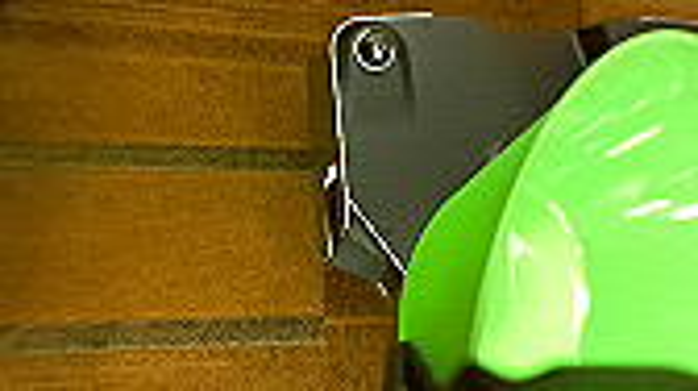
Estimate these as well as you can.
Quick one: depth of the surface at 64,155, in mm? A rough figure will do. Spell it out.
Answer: six hundred eighty-two millimetres
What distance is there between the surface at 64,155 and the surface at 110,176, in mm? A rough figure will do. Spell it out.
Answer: eighty-seven millimetres
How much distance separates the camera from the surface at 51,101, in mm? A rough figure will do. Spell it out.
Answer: six hundred eighty-seven millimetres
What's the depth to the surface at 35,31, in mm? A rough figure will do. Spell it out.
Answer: six hundred ninety-four millimetres
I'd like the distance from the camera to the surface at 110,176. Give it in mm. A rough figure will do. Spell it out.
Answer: six hundred ninety-one millimetres
